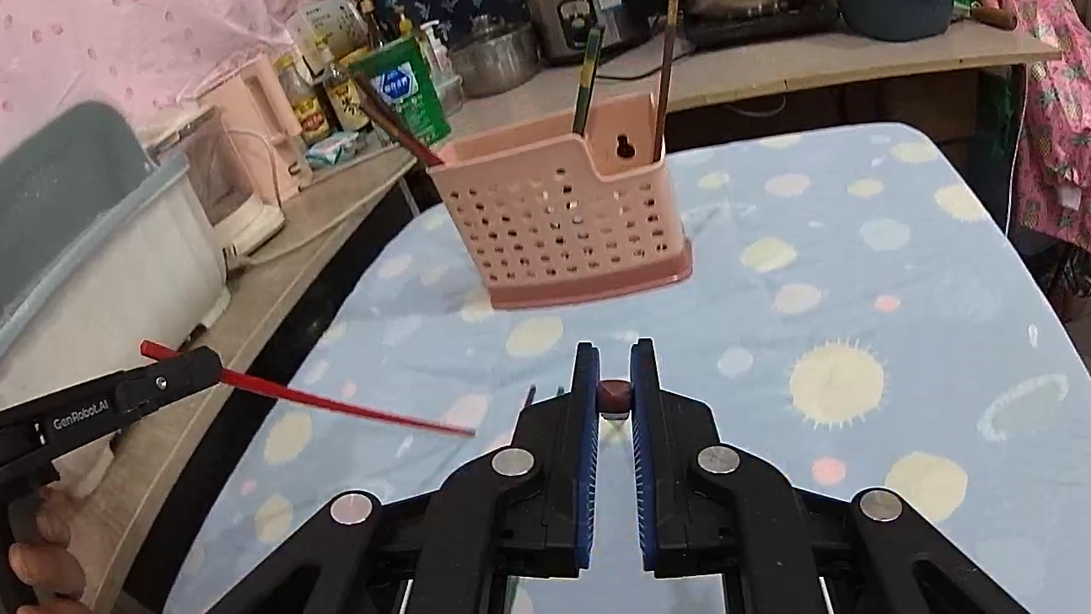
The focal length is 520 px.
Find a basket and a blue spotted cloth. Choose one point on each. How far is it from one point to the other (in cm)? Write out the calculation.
Basket: at (560, 218), depth ≈ 40.3 cm
Blue spotted cloth: at (859, 328), depth ≈ 32.6 cm
Offset across the image ≈ 22.3 cm
Depth offset = 40.3 - 32.6 = 7.7 cm
Distance = √(offset across the image² + depth offset²) = √(22.3² + 7.7²) = 23.6 cm
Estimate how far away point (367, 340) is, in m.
0.480
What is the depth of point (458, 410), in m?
0.370
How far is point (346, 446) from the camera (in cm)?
36.0
